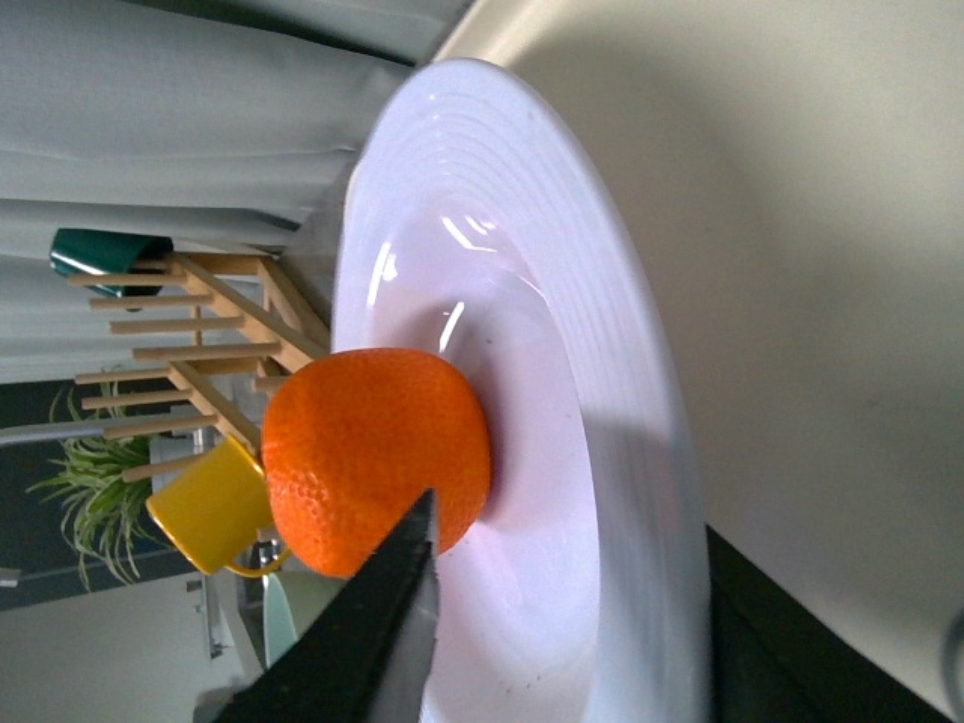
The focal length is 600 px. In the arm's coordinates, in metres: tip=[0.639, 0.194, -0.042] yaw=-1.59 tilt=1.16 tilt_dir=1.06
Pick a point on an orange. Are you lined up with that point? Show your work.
Orange: pixel (369, 428)
Spot straight below the gripper: (712, 479)
Gap right in the picture ~ -0.079 m
Gap up in the picture ~ 0.000 m
Picture right, in the arm's axes = (cos(yaw), sin(yaw)) = (cos(-1.59), sin(-1.59)) = (-0.019, -1.000)
Picture up, in the arm's axes = (-sin(yaw), cos(yaw)) = (1.000, -0.019)
Move = gap right * picture right + gap up * picture up = -0.079 * (-0.019, -1.000) + 0.000 * (1.000, -0.019) = (0.002, 0.079) m
Goal = tip + move = (0.639, 0.194) + (0.002, 0.079) = (0.641, 0.273) m
Distance to move = sqrt(0.002**2 + 0.079**2) = 0.079 m
Lined up (within 0.02 m)? 0.079 >= 0.02, so no
